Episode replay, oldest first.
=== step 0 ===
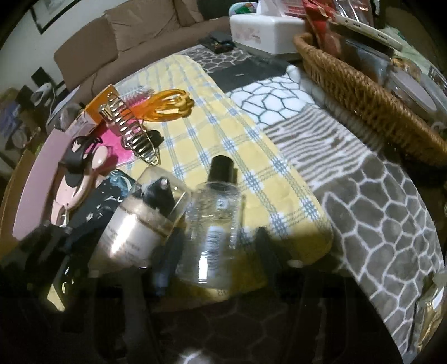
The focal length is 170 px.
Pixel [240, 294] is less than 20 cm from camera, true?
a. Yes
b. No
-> a
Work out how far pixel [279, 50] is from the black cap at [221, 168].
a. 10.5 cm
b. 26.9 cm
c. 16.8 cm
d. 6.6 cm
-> b
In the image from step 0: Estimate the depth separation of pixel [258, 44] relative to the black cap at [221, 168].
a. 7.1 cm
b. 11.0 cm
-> b
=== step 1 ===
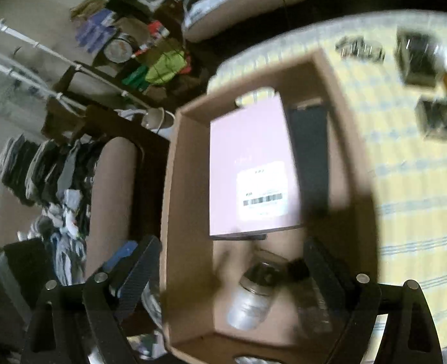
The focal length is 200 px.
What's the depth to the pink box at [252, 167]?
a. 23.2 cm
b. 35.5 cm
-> a
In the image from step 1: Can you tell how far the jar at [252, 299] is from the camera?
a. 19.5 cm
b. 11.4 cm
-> a
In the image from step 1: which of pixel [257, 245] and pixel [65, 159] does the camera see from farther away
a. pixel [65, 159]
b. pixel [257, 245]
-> a
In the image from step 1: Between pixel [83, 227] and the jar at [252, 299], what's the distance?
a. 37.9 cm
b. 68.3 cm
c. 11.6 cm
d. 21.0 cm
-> b
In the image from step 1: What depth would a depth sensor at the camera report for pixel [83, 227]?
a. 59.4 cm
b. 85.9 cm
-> a
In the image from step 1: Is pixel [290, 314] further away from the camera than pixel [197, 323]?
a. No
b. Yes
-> a
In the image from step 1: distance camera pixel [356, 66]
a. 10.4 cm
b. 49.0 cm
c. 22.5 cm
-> c
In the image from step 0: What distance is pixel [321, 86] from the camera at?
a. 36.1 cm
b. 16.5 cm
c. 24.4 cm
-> b
